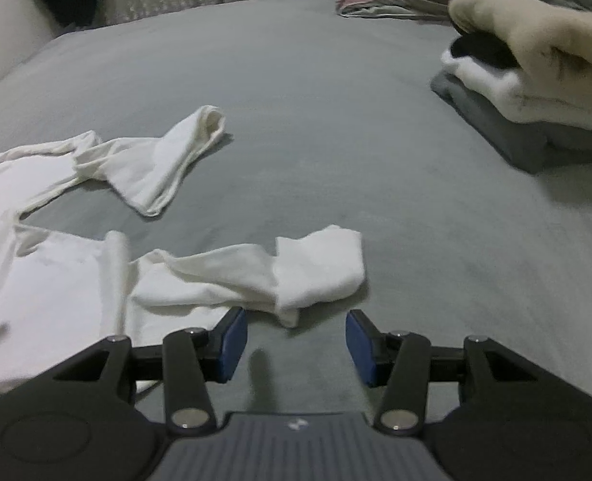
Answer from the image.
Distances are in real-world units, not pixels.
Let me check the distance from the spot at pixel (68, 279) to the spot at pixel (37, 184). about 18.1 centimeters
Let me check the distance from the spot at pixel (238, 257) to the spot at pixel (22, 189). about 31.3 centimeters
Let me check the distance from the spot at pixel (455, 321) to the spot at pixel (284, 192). about 15.4 centimeters
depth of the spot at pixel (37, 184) about 31.8 centimeters
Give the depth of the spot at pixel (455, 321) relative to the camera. about 17.5 centimeters
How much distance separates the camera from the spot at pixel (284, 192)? about 26.8 centimeters
